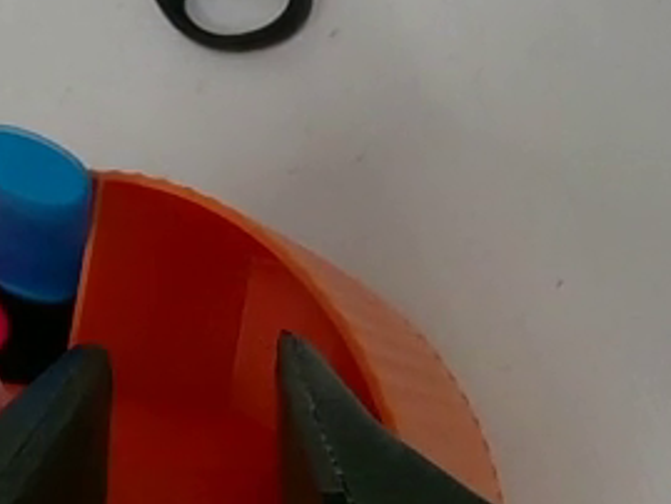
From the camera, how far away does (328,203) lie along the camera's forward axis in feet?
0.90

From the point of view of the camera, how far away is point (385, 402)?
15.5cm

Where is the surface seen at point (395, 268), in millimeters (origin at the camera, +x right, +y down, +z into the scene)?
(15, 4, 262)

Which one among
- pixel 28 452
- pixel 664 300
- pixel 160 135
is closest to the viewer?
pixel 28 452

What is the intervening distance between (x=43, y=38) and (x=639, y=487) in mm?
228

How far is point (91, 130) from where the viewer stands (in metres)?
0.31

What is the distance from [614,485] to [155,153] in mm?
158

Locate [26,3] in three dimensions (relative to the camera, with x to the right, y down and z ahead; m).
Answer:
(-0.107, -0.086, 0.329)

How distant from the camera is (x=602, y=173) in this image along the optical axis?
24.7 cm

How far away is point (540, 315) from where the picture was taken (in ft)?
0.81

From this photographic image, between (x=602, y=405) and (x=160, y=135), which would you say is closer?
(x=602, y=405)

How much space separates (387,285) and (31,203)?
11.3 centimetres

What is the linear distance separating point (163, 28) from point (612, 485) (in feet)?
0.60

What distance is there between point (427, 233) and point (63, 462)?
0.558 feet

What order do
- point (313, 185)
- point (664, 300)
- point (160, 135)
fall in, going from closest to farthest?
point (664, 300)
point (313, 185)
point (160, 135)

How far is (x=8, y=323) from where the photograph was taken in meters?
0.19

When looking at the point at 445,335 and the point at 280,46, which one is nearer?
the point at 445,335

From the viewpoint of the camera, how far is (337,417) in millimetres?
109

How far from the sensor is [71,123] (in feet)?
1.02

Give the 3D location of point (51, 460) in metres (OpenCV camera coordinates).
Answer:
(-0.028, 0.021, 0.096)

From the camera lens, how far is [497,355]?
0.25 m

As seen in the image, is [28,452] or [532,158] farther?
[532,158]

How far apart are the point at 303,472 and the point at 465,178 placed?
170 millimetres
